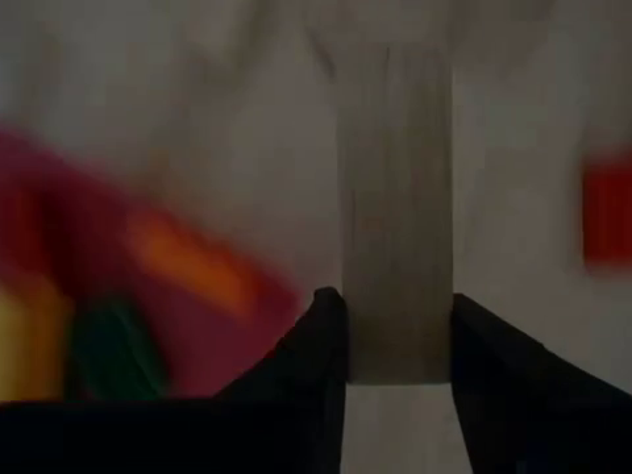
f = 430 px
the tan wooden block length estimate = 78 mm
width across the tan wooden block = 25 mm
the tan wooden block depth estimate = 98 mm
